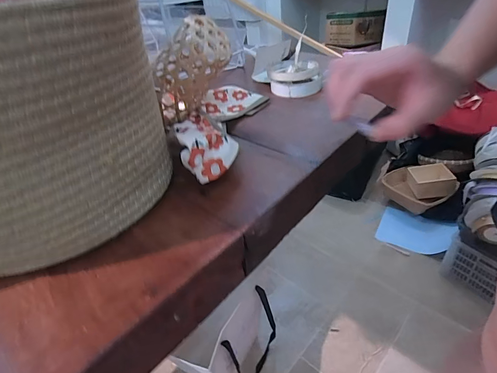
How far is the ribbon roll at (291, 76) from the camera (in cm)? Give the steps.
Endpoints: (268, 78), (322, 78)
Physical span ~ 9.2 cm
Apparent span = 322 - 268 = 54 px
Focal length ~ 320 px
Depth = focal length * physical span / apparent span = 320 * 9.2 / 54 = 54.5 cm
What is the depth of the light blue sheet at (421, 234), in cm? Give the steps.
Endpoints: (379, 223), (451, 242)
Physical span ~ 31.1 cm
Apparent span = sqrt((451 - 379)**2 + (242 - 223)**2) = 74 px
Depth = focal length * physical span / apparent span = 320 * 31.1 / 74 = 134.5 cm
